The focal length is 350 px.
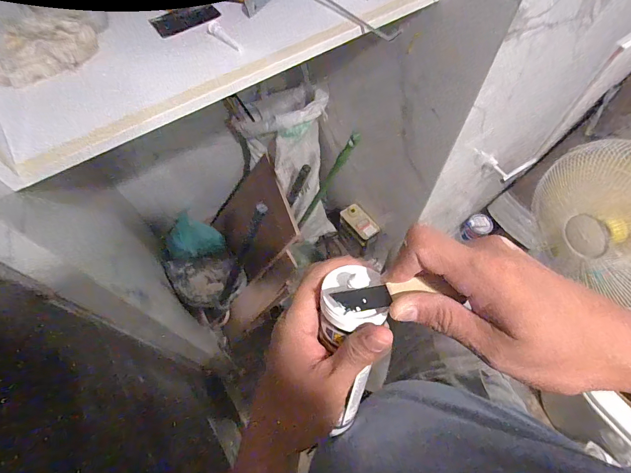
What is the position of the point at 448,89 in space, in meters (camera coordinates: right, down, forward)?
(0.300, -0.330, 0.780)

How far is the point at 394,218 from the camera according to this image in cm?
139.0

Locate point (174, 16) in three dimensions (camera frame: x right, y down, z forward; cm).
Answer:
(-25.7, -40.1, 63.4)

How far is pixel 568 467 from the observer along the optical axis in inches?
8.90

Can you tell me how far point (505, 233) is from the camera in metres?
1.626

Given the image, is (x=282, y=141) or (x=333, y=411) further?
(x=282, y=141)

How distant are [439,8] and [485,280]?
0.700 metres

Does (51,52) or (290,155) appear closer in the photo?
(51,52)

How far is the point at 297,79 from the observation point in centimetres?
129.6

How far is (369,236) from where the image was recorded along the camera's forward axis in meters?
1.481

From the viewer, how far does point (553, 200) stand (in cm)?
101.6

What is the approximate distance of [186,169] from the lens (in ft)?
4.969

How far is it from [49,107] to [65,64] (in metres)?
0.087

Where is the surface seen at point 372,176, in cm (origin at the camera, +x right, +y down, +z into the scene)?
(22.5, -23.7, 136.8)

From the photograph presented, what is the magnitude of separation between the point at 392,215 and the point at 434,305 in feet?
3.973

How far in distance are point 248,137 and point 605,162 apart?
1144mm

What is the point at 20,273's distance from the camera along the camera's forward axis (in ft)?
1.511

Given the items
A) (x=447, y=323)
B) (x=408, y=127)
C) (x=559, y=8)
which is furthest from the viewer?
(x=408, y=127)

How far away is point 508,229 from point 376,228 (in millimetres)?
643

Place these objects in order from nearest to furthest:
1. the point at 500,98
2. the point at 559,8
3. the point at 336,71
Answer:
the point at 559,8
the point at 500,98
the point at 336,71

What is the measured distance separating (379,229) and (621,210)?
0.776m

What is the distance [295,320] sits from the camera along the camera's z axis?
248 millimetres

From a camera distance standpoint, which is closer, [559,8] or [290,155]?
[559,8]
